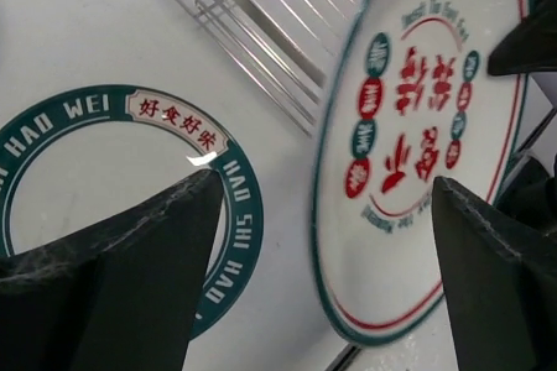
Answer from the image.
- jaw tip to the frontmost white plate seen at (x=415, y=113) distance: 8.8 cm
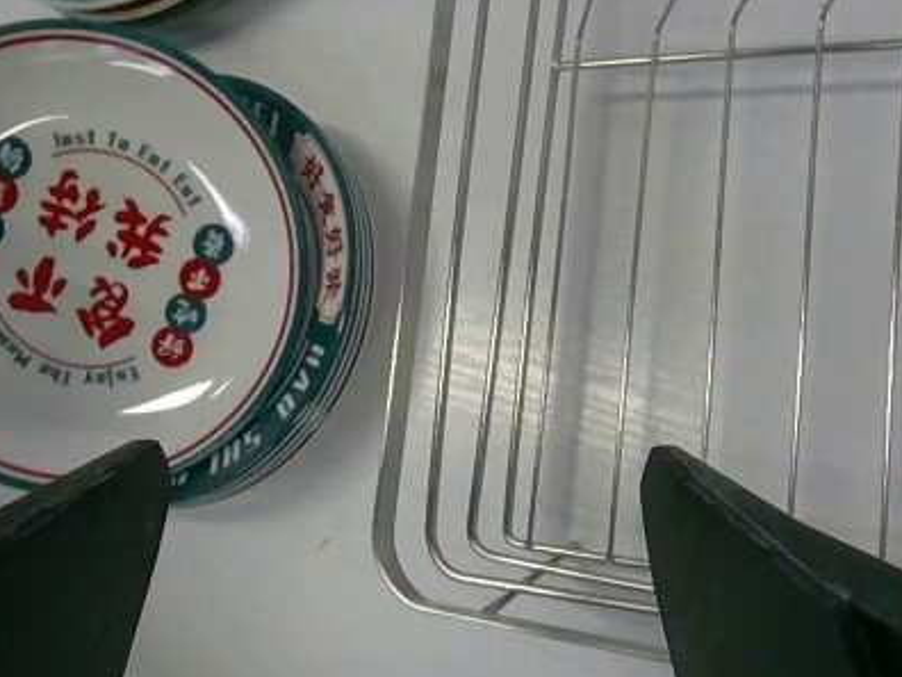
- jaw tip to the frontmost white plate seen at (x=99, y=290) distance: 28.1 cm
